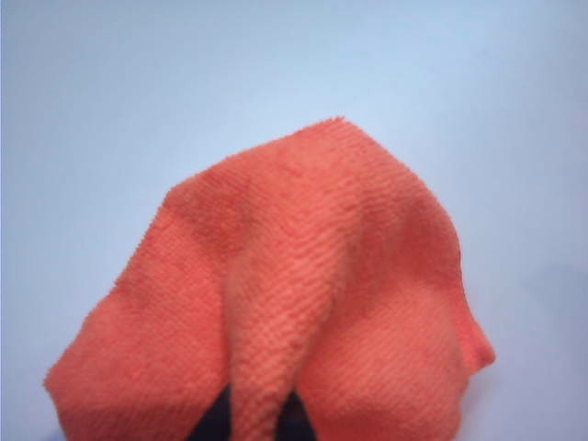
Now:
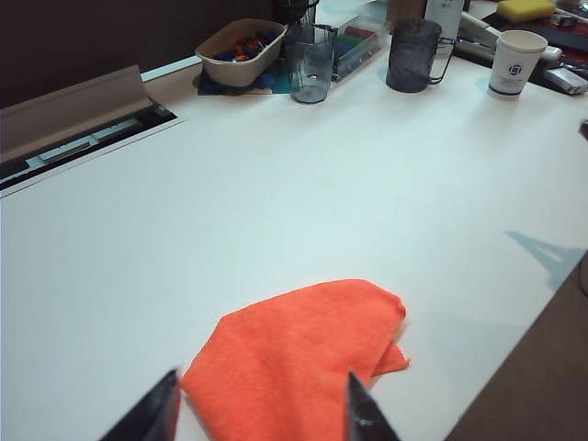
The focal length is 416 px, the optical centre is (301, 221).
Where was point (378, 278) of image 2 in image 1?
[448, 199]
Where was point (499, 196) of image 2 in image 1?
out of view
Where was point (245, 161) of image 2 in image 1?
out of view
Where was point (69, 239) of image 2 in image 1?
out of view
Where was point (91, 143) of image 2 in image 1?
out of view
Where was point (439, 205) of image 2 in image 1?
[549, 65]
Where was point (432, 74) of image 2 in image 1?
out of view
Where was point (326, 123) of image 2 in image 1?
out of view
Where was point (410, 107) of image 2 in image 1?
out of view
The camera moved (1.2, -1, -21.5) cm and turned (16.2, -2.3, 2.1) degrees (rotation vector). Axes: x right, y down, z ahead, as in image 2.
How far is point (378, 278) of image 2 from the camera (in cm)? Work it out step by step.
Same point in image 1: (448, 199)
Lens distortion: small
Corrected for the turn = (448, 199) rotated by (-16.2, 2.3, -2.1) degrees = (472, 313)
Disparity in x = 472 - 378 = 94 px
Pixels from centre = 472 - 301 = 171 px
Depth = (focal length × move right - pixels from centre × move ahead) / disparity = (416 × 1.2 - 171 × (-21.5)) / 94 = (499.2 - (-3676.5)) / 94 = 4175.7 / 94 = 44.4 cm
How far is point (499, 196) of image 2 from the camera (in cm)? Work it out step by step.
Same point in image 1: out of view, so can't triangulate
Estimated depth ≈ 53.8 cm
